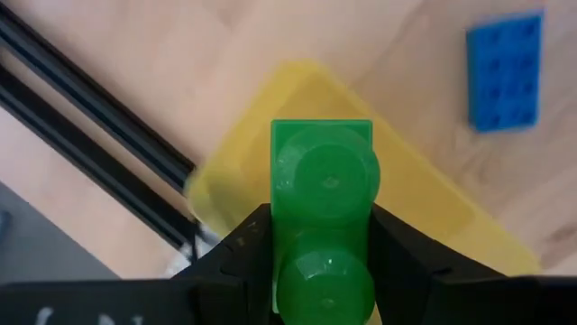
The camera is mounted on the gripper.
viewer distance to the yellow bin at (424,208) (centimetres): 22.6
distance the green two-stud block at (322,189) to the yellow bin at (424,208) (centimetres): 17.9
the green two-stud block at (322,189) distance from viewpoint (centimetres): 7.7
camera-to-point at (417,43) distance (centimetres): 18.8
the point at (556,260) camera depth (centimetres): 21.9
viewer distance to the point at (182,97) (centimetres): 23.9
